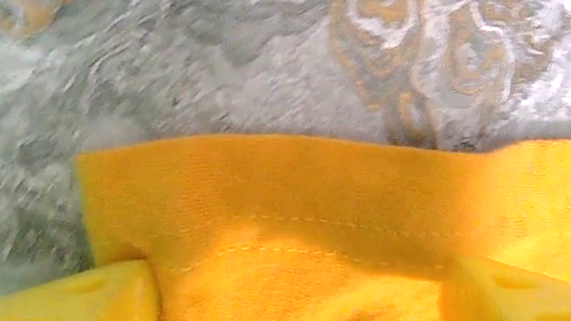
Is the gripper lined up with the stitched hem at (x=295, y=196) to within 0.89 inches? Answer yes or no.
yes
